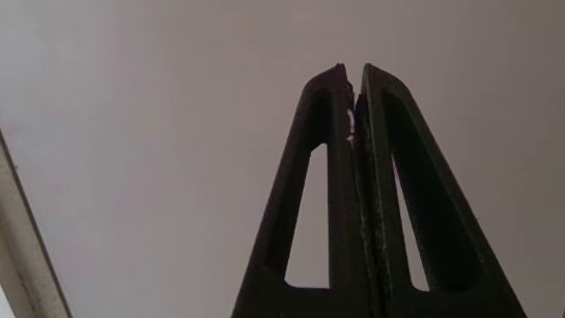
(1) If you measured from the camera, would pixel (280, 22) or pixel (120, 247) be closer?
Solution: Pixel (280, 22).
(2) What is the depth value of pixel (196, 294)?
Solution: 711 mm.
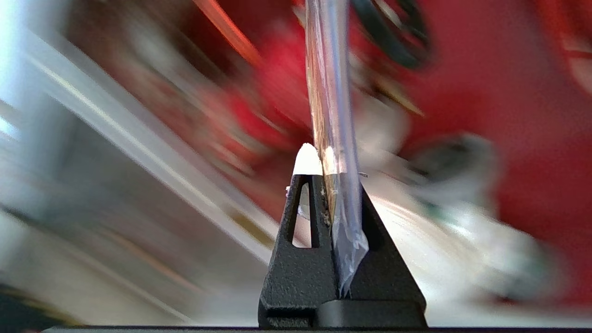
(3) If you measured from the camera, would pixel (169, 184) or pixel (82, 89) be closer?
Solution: Pixel (82, 89).
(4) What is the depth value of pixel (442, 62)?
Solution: 328 mm.
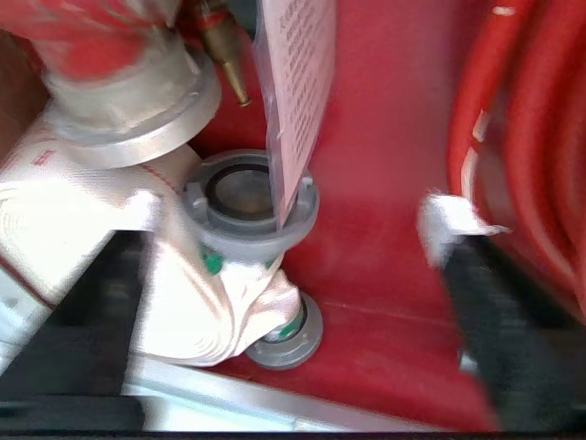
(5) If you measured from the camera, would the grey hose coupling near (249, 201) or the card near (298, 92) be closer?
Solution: The card.
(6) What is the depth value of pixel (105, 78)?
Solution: 191 mm.
